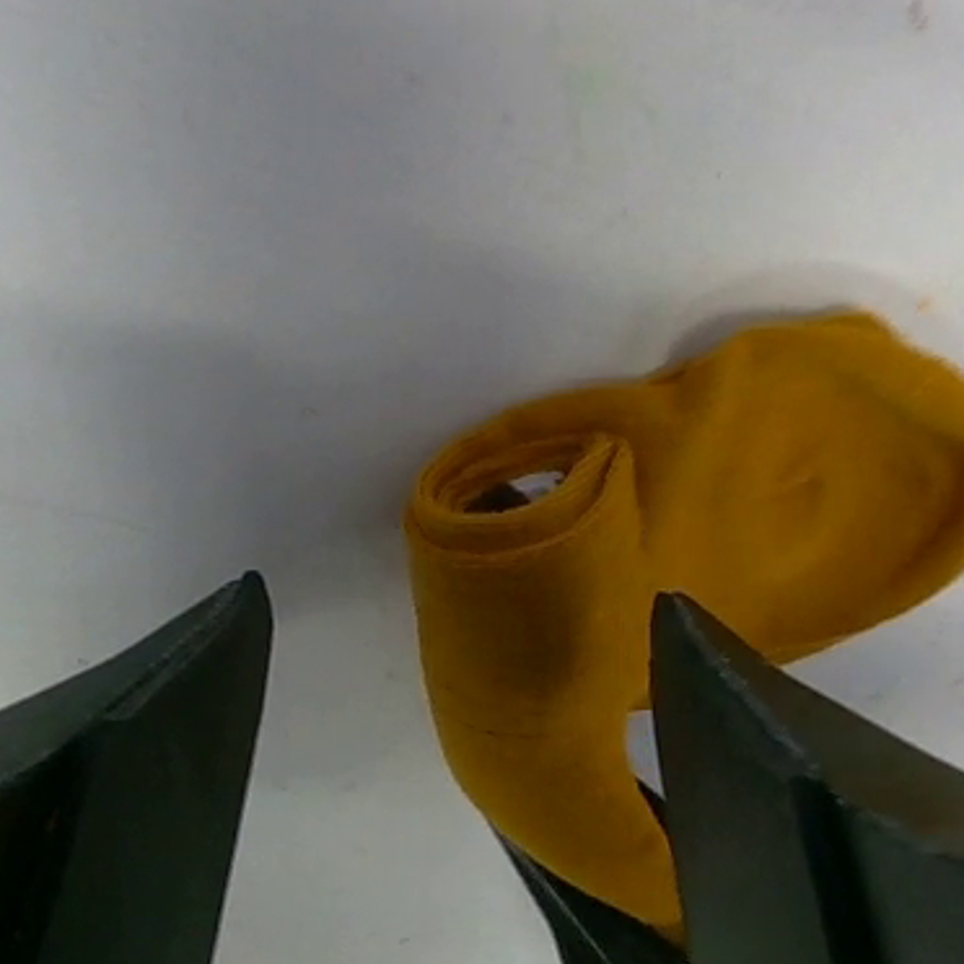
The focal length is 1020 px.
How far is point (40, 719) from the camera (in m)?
0.092
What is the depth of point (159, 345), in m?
0.152
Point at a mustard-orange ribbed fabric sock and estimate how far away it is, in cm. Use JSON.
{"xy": [799, 480], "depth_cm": 20.4}
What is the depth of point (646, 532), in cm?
19.0
